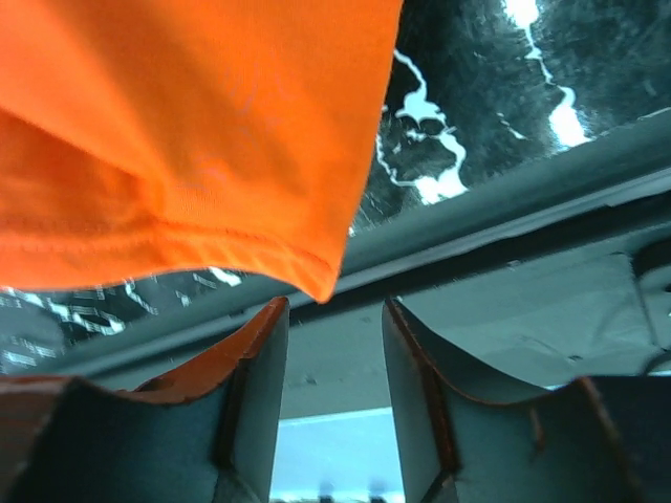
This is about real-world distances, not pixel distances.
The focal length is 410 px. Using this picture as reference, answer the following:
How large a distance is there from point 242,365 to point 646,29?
113 mm

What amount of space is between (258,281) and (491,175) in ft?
0.362

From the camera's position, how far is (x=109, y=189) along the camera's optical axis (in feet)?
0.401

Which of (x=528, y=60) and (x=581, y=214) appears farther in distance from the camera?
(x=581, y=214)

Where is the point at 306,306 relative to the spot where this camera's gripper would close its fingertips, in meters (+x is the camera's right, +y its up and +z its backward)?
(-0.015, -0.006, -0.056)

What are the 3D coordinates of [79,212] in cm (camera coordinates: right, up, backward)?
(-7.6, 1.3, -11.8)

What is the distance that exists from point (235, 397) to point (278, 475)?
0.564m

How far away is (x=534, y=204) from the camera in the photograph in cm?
14.5

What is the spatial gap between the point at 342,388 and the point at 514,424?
0.233 metres

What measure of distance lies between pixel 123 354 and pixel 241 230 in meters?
0.197

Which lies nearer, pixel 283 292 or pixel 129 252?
pixel 129 252

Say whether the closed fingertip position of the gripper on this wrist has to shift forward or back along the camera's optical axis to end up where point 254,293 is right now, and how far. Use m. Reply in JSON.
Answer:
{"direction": "forward", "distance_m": 0.050}

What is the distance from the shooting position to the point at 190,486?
0.197 feet

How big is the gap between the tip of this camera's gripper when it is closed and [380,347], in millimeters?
78

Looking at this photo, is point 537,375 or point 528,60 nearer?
point 528,60

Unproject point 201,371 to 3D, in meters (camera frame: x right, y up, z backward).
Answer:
(-0.028, -0.024, -0.084)

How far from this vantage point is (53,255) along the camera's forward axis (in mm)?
115

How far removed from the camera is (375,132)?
11.0 cm

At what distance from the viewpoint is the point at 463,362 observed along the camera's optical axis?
0.292ft

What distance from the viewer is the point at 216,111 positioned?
10.7cm

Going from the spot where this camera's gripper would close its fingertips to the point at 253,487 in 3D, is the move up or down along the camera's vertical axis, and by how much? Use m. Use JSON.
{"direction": "down", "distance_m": 0.031}

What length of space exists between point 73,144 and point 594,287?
0.183 metres

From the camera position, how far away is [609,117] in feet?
0.344

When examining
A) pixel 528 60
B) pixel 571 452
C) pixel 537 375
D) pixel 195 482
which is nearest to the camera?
pixel 571 452

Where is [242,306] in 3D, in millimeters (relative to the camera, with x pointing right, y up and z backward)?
(-50, -26, -213)

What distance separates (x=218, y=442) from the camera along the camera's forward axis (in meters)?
0.065

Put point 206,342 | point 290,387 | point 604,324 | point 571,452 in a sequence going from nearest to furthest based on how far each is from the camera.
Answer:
point 571,452
point 604,324
point 206,342
point 290,387
